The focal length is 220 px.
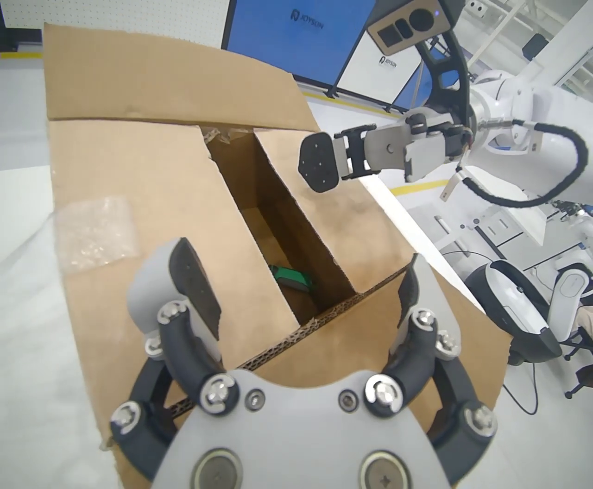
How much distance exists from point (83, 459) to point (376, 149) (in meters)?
0.393

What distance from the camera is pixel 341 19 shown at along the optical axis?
6.896 feet

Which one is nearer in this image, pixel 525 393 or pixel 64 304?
pixel 64 304

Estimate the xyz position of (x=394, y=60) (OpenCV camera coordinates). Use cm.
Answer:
(121.9, -245.4, 280.9)

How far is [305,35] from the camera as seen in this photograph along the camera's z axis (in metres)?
2.103

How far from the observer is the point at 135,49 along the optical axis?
0.679 ft

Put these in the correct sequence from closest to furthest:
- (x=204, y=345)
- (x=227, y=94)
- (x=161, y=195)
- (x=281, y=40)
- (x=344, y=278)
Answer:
(x=204, y=345)
(x=161, y=195)
(x=344, y=278)
(x=227, y=94)
(x=281, y=40)

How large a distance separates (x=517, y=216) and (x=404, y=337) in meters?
1.635

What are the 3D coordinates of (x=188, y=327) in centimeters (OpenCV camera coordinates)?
(-4.0, 2.9, 7.6)

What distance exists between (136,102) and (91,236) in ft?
0.472

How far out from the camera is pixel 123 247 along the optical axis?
13.3cm

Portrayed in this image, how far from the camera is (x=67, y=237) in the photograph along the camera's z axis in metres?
0.120

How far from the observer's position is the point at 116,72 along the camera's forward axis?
190mm

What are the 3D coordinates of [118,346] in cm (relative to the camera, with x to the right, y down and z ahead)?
(-9.4, 5.2, 10.8)

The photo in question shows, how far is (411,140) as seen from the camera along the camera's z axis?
0.181m

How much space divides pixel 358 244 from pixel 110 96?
269mm

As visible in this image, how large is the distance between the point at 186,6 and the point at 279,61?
94.7 centimetres

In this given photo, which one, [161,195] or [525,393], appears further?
[525,393]

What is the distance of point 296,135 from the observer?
299 mm

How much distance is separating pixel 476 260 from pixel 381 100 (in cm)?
274.2

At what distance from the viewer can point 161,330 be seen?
0.236 ft

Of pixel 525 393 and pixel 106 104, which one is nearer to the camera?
pixel 106 104

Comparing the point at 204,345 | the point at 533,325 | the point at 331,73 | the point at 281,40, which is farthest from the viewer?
the point at 331,73
